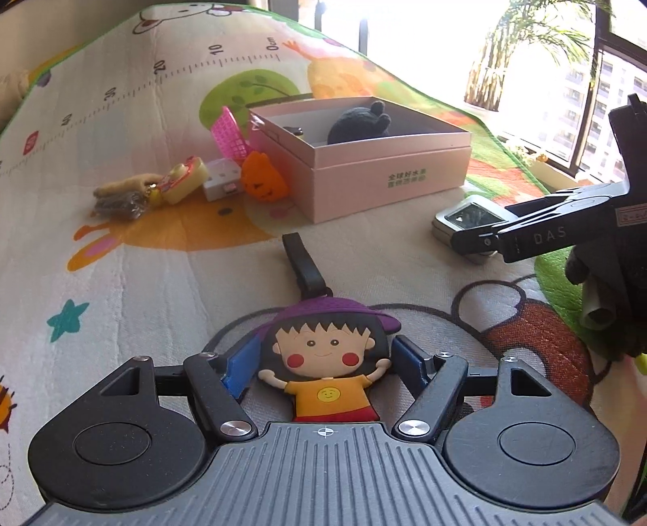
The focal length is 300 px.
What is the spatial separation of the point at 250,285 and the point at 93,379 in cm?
12.9

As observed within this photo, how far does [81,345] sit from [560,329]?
339mm

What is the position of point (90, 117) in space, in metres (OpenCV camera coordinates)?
(-0.388, -0.246, 0.343)

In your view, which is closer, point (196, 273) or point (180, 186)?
point (196, 273)

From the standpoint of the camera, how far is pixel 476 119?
0.50 meters

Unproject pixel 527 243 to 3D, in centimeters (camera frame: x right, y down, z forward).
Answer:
(11.8, -1.3, 14.6)

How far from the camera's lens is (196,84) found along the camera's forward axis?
37.5 centimetres

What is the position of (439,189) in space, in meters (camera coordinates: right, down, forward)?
(0.128, -0.085, 0.309)

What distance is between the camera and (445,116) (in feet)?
1.66

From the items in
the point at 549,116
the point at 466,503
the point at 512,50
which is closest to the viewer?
the point at 466,503

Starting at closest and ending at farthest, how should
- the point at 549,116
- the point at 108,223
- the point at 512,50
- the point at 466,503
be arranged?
1. the point at 466,503
2. the point at 108,223
3. the point at 512,50
4. the point at 549,116

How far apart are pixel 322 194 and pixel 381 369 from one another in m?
0.15

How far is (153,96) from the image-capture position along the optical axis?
35.9 centimetres

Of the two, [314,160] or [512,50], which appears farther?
[512,50]

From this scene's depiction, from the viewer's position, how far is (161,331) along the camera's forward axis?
0.561 ft

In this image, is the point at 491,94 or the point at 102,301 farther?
the point at 491,94

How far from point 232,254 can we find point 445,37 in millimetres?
2500

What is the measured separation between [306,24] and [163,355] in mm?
3629

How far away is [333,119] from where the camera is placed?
40.0cm

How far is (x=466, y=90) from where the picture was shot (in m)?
1.48

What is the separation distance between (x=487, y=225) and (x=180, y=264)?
0.23m

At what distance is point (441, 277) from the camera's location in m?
0.21

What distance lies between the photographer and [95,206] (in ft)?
0.92
